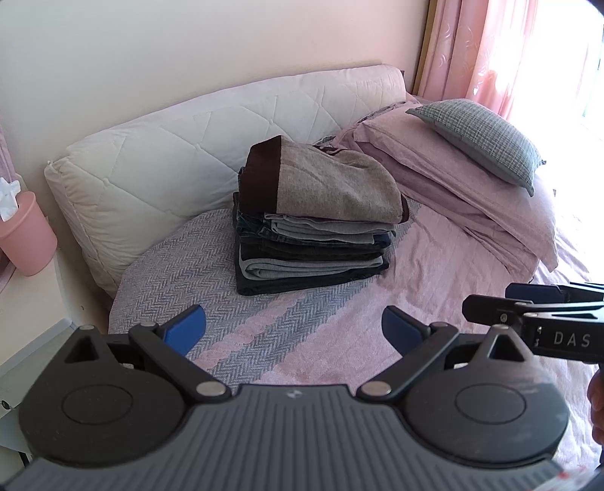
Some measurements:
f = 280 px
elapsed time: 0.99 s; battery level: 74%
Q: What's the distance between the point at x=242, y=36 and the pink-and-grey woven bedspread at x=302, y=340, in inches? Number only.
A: 30.6
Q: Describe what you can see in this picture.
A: A gripper with blue pads faces a bed by a bright window, with a pile of folded clothes or fabric in the middle, pillows on the right and a white quilted cushion or mattress against the wall.
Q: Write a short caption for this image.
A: A gripper reaches toward a neat stack of folded fabric on a bed.
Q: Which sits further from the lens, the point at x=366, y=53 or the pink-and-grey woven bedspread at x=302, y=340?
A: point at x=366, y=53
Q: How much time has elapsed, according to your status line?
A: The elapsed time is 0.99 s.
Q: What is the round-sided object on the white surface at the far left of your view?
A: It is a pink tissue holder with a white tissue sticking out of the top.
